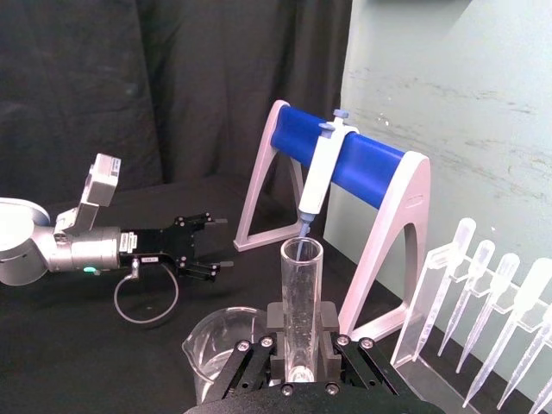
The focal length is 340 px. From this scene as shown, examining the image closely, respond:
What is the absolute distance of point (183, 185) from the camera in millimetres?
870

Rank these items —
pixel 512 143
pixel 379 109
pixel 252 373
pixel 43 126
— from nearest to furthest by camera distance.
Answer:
pixel 252 373, pixel 512 143, pixel 43 126, pixel 379 109

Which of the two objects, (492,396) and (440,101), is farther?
(440,101)

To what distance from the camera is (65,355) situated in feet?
1.404

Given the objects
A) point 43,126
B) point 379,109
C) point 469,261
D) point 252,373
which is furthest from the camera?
point 379,109

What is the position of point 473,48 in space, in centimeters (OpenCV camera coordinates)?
(37.8, -30.4, 64.3)

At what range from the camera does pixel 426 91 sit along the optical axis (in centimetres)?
74.3

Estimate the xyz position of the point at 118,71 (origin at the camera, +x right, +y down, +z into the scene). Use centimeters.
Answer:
(-32.5, -28.4, 70.0)

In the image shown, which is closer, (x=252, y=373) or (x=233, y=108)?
(x=252, y=373)

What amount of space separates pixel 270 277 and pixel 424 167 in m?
0.328

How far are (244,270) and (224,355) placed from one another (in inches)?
8.73

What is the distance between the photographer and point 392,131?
33.39 inches

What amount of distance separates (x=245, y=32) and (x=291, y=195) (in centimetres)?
46.4

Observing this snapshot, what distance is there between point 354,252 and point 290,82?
0.550 metres

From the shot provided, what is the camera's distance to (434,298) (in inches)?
14.87

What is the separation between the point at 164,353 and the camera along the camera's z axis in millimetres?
441

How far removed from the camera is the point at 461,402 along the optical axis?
0.401 meters

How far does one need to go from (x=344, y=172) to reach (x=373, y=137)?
52.0 centimetres

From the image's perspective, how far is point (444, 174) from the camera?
75.4 cm

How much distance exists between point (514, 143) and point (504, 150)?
0.020 meters

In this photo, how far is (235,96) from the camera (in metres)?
0.853

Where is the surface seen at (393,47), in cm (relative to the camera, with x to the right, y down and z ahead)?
(27.5, -37.2, 78.5)

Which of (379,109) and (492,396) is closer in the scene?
(492,396)
